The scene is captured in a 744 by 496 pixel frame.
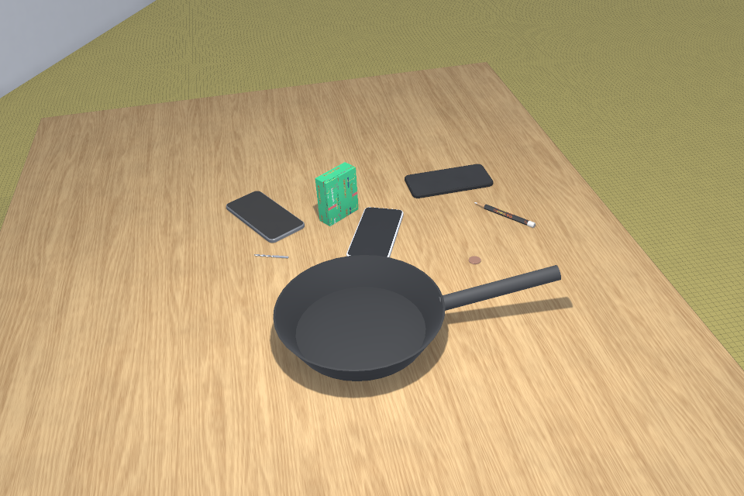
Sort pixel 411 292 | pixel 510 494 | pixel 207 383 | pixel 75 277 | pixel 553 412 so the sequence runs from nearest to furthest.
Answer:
pixel 510 494 < pixel 553 412 < pixel 207 383 < pixel 411 292 < pixel 75 277

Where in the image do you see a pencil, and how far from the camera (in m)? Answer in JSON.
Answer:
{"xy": [507, 215], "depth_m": 1.240}

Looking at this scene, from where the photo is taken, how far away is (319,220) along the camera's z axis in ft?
4.142

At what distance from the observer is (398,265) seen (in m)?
1.092

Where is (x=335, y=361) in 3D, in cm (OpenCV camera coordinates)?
(-5.0, 15.5, 98.8)

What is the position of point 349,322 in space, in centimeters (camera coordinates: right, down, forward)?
(-3.3, 10.8, 104.8)

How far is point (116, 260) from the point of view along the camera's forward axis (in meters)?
1.199

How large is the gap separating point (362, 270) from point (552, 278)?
0.928ft

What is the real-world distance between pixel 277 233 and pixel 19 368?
439mm

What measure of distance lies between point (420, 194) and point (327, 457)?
57.2 cm

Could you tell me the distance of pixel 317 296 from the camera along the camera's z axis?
109.1 cm

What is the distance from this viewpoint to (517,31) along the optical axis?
384.1 centimetres

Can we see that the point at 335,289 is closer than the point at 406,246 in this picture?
Yes

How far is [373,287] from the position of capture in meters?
1.108

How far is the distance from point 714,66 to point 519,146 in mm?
2432

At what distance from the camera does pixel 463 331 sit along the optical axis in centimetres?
103.0

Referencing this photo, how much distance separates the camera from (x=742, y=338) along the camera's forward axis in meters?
1.987

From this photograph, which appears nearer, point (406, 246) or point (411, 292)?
point (411, 292)
